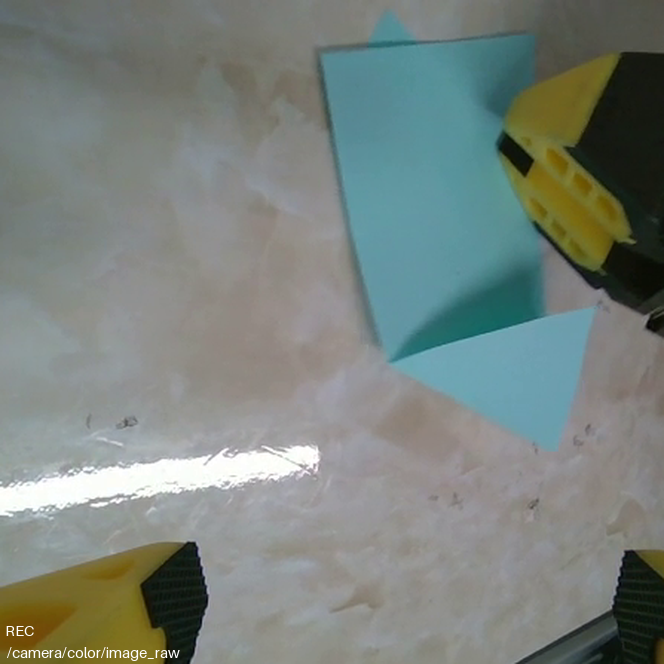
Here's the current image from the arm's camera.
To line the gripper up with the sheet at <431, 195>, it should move 0.7 cm to the right and 3.3 cm up.
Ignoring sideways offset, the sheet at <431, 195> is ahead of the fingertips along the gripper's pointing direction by 15.0 cm.
